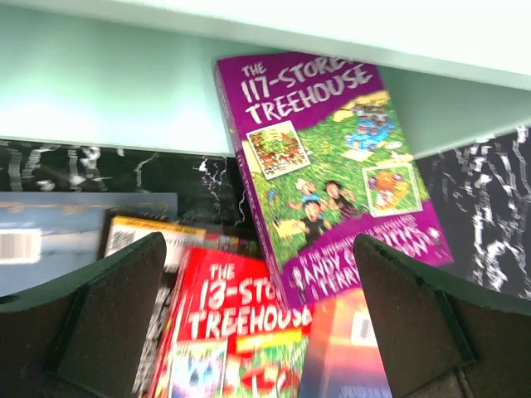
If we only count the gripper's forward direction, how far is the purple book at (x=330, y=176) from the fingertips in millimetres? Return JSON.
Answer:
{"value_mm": 91}
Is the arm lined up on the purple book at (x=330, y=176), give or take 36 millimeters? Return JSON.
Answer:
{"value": false}
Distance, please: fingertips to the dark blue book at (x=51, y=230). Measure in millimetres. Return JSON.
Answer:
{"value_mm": 169}
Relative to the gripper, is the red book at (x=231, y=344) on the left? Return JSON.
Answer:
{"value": true}
